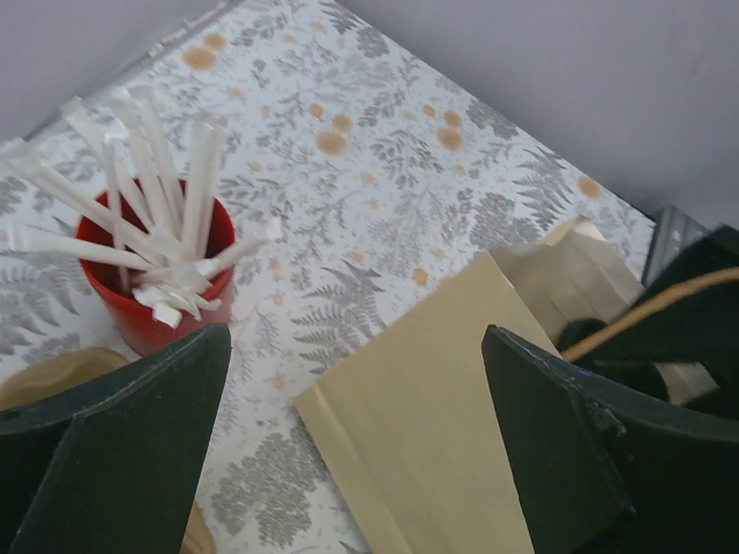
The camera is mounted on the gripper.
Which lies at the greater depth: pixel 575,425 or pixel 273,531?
pixel 273,531
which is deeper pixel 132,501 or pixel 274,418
pixel 274,418
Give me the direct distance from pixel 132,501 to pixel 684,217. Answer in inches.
34.7 inches
